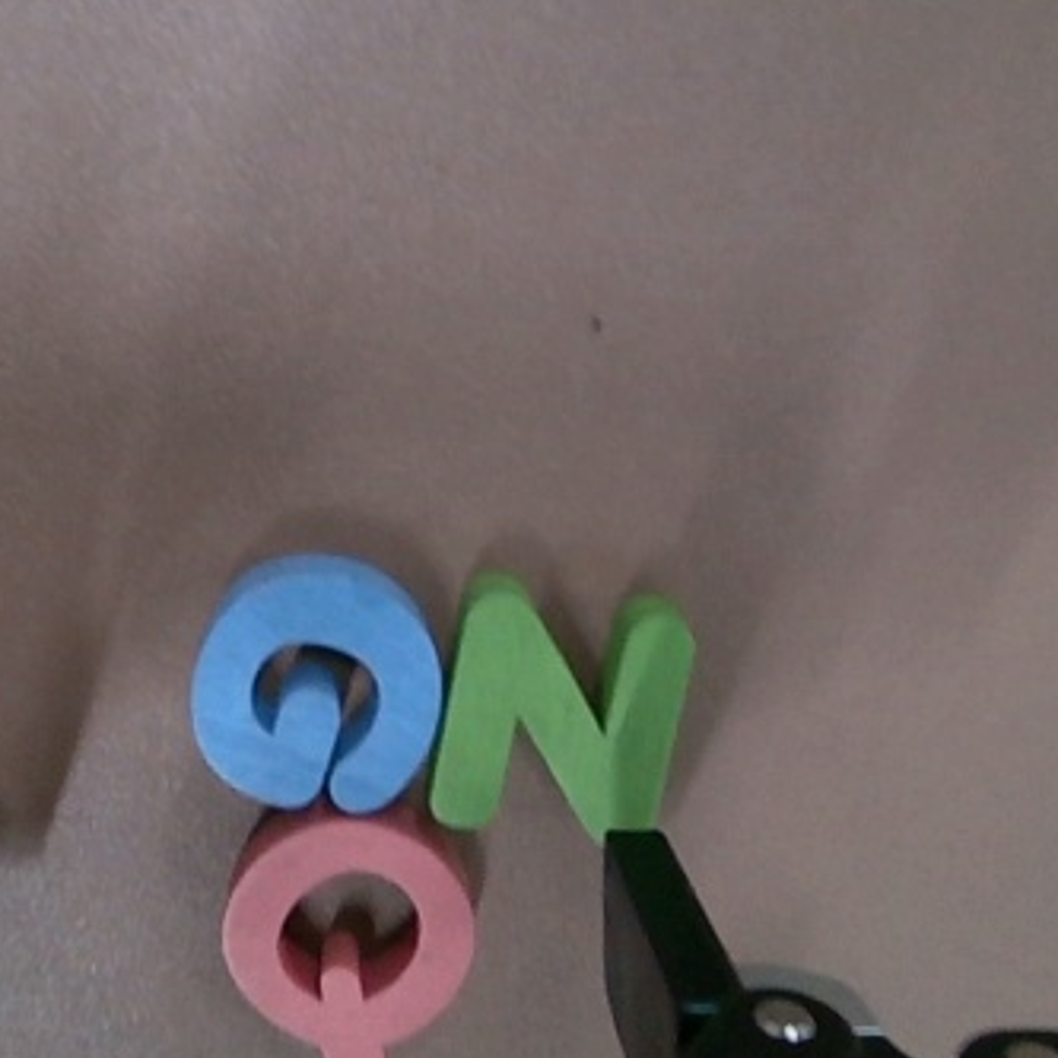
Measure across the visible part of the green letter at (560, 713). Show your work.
Real span ≈ 2.9 cm
Edge pixels: (450, 697), (676, 730)
Span in the image = √((676 − 450)² + (730 − 697)²) = 228 px
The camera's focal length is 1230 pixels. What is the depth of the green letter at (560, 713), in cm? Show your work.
Distance from the camera = focal length × real span / span in the image = 1230 × 2.9 / 228 = 15.6 cm
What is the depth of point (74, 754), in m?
0.161
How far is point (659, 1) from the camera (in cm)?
14.7
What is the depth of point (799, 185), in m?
0.152
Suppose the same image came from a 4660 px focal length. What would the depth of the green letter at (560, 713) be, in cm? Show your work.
Distance from the camera = focal length × real span / span in the image = 4660 × 2.9 / 228 = 59.3 cm
